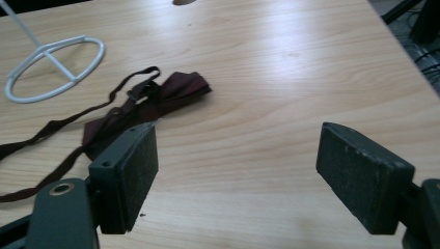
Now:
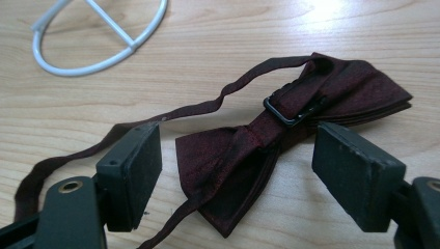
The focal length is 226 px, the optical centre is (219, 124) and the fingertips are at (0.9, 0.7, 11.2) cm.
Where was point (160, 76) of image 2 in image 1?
[89, 96]
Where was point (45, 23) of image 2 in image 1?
[18, 73]
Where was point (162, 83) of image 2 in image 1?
[89, 99]
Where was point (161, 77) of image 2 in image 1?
[89, 96]
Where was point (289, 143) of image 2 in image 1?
[146, 116]
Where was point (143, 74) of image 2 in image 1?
[79, 96]
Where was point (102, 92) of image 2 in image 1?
[48, 109]
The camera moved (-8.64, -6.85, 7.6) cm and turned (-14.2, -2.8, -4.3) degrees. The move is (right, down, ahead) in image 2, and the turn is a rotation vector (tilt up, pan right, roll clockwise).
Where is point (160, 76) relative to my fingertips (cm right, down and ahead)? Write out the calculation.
In image 1: (89, 96)
Lens distortion: small
Corrected for the turn = (89, 96) rotated by (14.2, 2.8, 4.3) degrees = (100, 28)
Parallax in x = 100 - 160 = -60 px
Pixels from centre = 100 - 219 = -119 px
Depth = (focal length · move right - pixels from centre · move ahead) / parallax = (226 · (-8.64) - (-119) · 7.6) / (-60) = (-1952.64 - (-904.4)) / (-60) = -1048.24 / (-60) = 17.5 cm
Right of the camera = (x - centre x) · depth / focal length = (160 - 219) · 17.5 / 226 = -4.6 cm
Down from the camera = (y - centre y) · depth / focal length = (76 - 124) · 17.5 / 226 = -3.7 cm
Offset = (right, down, depth) - fingertips = (-4.6, -3.7, 17.5) - (0.9, 0.7, 11.2) = (-5.5, -4.4, 6.3) cm
Between the fingers? no
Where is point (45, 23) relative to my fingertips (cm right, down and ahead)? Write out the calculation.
In image 1: (18, 73)
Lens distortion: small
Corrected for the turn = (18, 73) rotated by (14.2, 2.8, 4.3) degrees = (25, -3)
Parallax in y = -3 - 23 = -26 px
Pixels from centre = -3 - 124 = -127 px
Depth = (focal length · move down - pixels from centre · move ahead) / parallax = (226 · (-6.85) - (-127) · 7.6) / (-26) = (-1548.1 - (-965.2)) / (-26) = -582.9 / (-26) = 22.4 cm
Right of the camera ≈ -17.4 cm
Down from the camera ≈ -10.1 cm
Offset = (right, down, depth) - fingertips = (-17.4, -10.1, 22.4) - (0.9, 0.7, 11.2) = (-18.3, -10.8, 11.2) cm
Between the fingers? no
